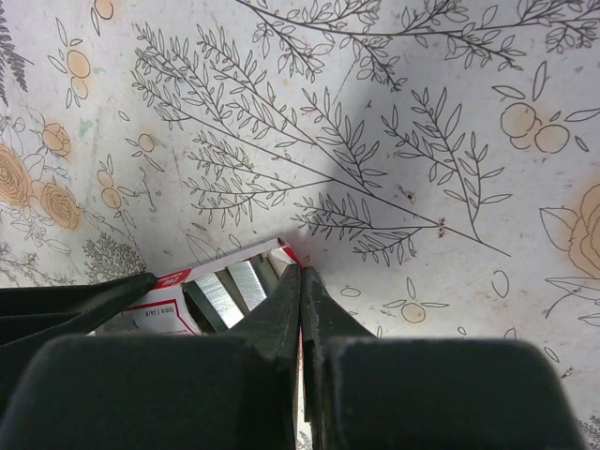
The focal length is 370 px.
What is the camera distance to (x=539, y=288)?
0.12 m

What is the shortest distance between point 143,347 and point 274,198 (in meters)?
0.11

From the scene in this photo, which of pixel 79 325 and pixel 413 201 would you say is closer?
pixel 413 201

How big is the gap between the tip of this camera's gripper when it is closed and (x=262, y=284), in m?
0.02

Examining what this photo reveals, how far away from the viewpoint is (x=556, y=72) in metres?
0.10

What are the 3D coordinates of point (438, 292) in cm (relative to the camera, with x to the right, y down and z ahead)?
(5.0, 2.3, 13.5)

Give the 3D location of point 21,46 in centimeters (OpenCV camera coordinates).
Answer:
(-12.6, -8.2, 16.3)

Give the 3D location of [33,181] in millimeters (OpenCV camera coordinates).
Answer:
(-149, -26, 200)

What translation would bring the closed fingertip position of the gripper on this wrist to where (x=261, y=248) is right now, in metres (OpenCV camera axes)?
(-0.017, -0.010, 0.006)

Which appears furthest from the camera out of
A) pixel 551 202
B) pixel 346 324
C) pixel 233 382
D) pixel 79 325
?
pixel 79 325

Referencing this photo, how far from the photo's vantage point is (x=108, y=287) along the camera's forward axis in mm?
175

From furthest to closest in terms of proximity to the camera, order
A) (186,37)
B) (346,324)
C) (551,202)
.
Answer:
(186,37)
(551,202)
(346,324)

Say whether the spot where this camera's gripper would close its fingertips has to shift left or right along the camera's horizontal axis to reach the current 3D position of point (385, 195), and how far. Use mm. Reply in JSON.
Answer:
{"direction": "right", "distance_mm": 29}

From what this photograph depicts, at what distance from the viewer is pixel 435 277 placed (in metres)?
0.13

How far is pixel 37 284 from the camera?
0.24 m

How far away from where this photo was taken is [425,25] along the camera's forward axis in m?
0.10

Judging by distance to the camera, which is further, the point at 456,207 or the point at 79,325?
the point at 79,325

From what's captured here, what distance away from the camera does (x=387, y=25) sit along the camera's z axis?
0.11 m

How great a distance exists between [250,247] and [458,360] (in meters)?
0.13

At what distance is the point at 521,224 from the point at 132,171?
0.16 meters

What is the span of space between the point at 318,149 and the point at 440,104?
0.138 feet

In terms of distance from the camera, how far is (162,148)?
0.512ft

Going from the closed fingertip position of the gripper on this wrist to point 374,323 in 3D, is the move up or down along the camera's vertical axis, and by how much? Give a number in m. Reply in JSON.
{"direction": "down", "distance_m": 0.021}

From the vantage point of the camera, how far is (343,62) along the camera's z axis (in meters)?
0.12

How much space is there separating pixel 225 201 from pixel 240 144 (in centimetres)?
2.6

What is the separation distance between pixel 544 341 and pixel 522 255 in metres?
0.04

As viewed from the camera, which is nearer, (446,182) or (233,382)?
(233,382)
